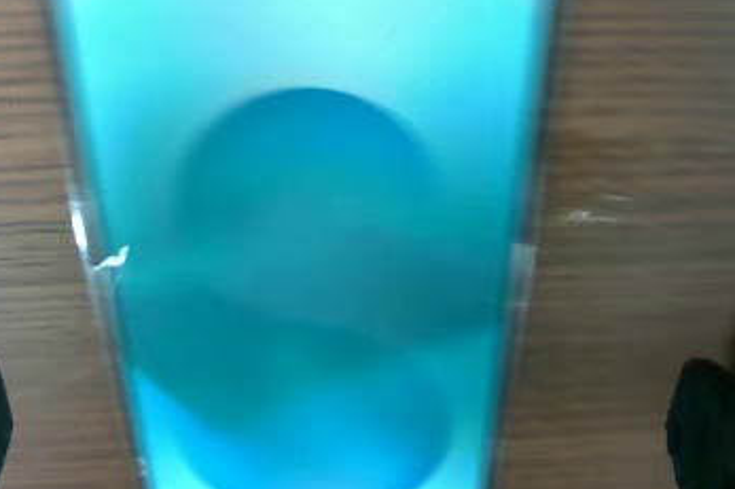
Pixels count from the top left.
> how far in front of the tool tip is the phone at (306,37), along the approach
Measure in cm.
2.5cm.
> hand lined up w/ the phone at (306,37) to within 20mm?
Nope.
